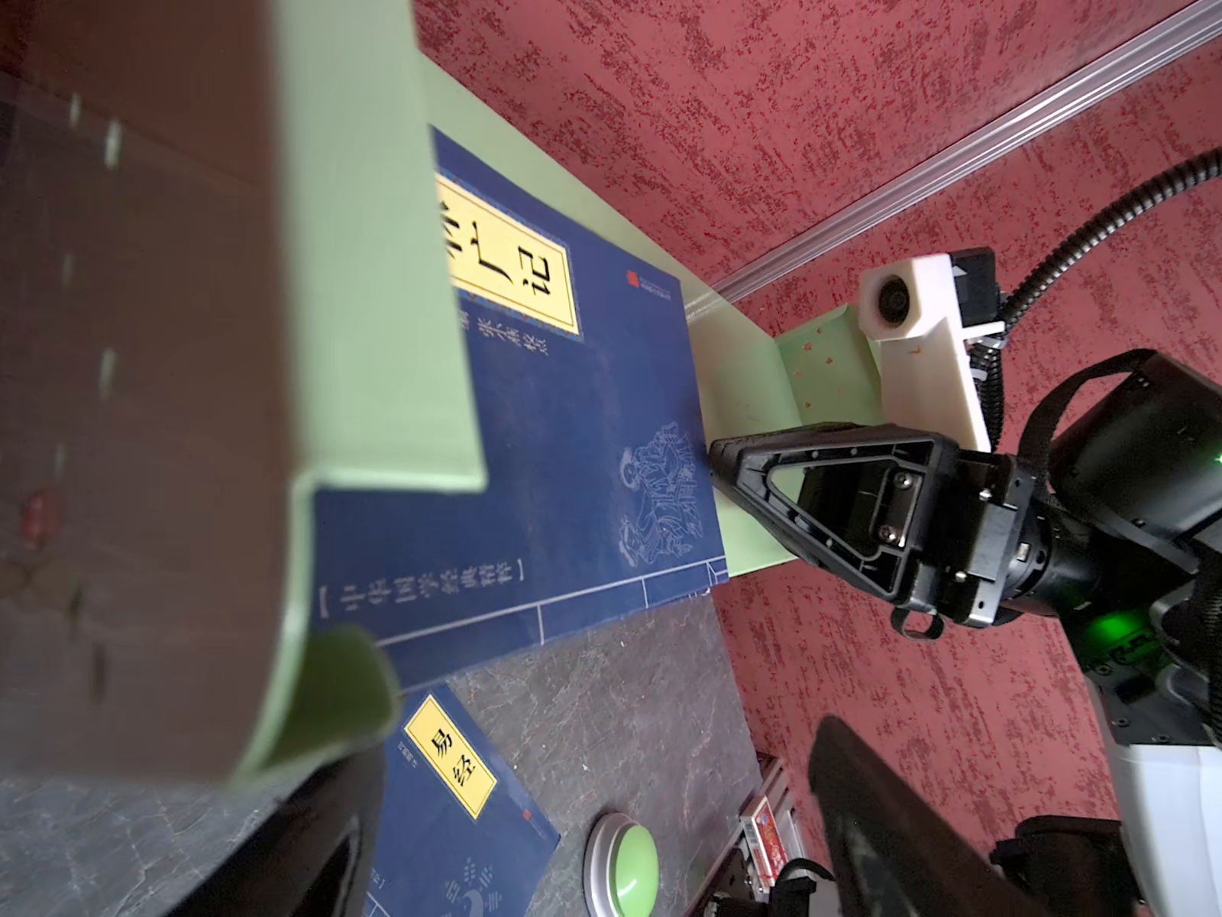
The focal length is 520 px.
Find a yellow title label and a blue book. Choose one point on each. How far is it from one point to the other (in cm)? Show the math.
Yellow title label: pixel (434, 733), depth ≈ 39.3 cm
Blue book: pixel (586, 539), depth ≈ 15.3 cm
Offset in the image plane ≈ 21.4 cm
Depth offset = 39.3 − 15.3 = 24.0 cm
Total distance = √(offset in the image plane² + depth offset²) = √(21.4² + 24.0²) = 32.2 cm
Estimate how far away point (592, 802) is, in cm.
51.2
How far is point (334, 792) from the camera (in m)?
0.077
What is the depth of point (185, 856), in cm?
27.6
